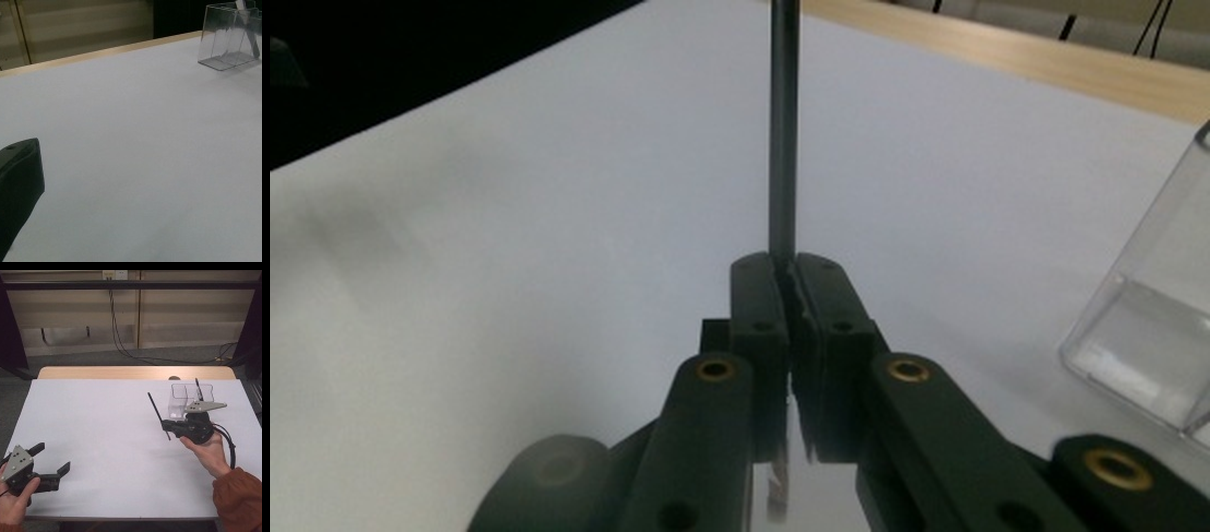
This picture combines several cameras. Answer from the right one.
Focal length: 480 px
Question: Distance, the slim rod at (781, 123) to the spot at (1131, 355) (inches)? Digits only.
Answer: 7.1

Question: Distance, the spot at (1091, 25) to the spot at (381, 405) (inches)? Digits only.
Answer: 63.8

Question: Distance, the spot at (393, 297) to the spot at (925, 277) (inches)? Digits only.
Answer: 11.5

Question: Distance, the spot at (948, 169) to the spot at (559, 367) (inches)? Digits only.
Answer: 9.2

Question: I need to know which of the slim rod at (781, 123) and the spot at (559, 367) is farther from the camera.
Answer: spot at (559, 367)

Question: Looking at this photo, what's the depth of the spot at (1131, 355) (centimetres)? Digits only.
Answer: 18.1

